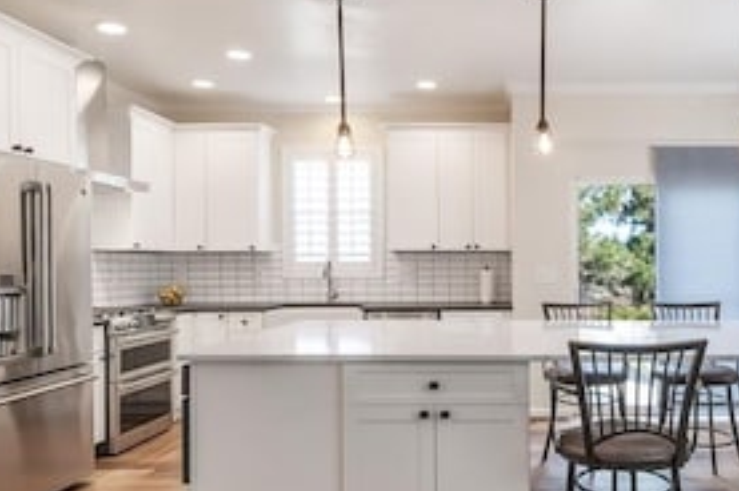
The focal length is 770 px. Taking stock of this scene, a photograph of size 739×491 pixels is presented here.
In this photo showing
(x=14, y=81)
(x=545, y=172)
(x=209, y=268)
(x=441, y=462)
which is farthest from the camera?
(x=209, y=268)

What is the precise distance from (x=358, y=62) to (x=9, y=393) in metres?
2.73

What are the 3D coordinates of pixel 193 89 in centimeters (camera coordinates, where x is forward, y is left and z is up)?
(652, 128, 122)

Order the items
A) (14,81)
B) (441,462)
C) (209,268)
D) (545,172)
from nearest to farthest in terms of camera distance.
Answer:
(441,462), (14,81), (545,172), (209,268)

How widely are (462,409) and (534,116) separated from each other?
3302 millimetres

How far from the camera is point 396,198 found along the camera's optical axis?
21.4ft

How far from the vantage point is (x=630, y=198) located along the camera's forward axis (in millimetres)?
5770

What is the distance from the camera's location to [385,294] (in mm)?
6871

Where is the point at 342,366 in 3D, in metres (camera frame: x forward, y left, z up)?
(3.13, 0.07, -0.47)

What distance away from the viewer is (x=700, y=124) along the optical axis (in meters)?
5.45

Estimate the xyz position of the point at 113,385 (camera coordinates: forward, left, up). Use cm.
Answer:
(540, 151, -87)

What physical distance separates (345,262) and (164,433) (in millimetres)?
1872

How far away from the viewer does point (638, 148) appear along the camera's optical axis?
559cm

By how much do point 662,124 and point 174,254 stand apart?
4.33 m

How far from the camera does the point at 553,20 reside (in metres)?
4.16

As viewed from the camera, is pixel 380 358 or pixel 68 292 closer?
pixel 380 358

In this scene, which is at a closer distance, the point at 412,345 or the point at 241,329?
the point at 412,345

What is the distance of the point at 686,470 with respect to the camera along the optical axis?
418cm

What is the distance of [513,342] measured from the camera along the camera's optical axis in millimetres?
3280

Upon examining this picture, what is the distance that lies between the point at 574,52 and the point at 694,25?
2.81 feet

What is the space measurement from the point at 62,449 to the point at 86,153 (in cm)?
165

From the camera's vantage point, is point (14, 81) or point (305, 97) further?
point (305, 97)

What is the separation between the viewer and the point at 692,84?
5382 mm
